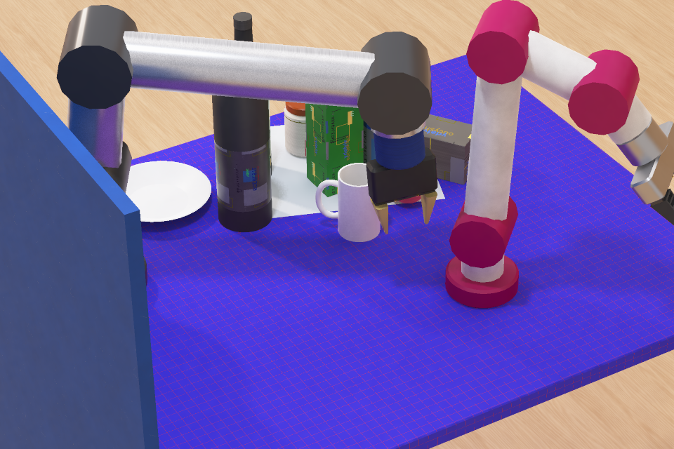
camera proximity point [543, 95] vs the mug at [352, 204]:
the mug at [352, 204]
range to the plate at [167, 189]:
10.8 feet
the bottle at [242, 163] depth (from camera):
10.3 feet
